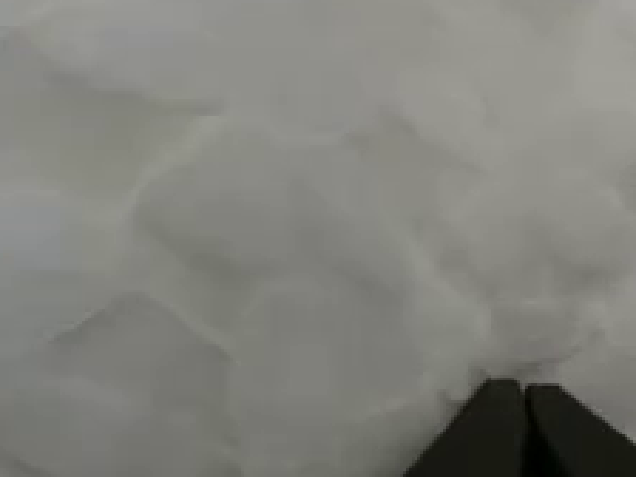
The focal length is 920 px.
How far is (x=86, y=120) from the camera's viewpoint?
0.343ft

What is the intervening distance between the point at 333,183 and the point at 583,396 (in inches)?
1.55

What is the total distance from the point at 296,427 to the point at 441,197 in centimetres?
3.3

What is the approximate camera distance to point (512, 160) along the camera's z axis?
0.374 feet

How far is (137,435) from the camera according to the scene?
0.099 metres

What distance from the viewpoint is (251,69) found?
109 millimetres

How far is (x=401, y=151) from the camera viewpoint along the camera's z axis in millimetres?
112

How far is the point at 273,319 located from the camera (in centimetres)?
10.5

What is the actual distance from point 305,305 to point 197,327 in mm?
12

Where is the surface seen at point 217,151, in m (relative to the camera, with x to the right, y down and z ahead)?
(-0.011, -0.010, 0.106)

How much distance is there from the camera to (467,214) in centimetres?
11.2

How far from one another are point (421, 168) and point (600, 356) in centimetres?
3.2

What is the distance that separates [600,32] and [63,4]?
0.067 meters

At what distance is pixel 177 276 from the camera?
10.3cm

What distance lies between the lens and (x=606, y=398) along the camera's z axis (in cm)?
10.8

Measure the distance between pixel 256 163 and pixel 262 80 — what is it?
0.40 inches

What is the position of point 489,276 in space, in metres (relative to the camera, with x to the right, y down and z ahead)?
(0.021, 0.005, 0.112)

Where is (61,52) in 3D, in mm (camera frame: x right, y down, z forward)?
(-27, -20, 103)
